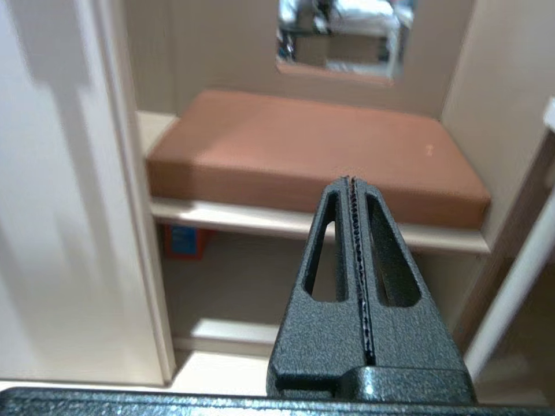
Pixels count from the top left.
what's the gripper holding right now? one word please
nothing

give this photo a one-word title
nook

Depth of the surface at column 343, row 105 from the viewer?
1.062 m

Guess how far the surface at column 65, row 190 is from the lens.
0.602 m

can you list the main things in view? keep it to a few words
cushion, shelf, mirror, white panel, black gripper

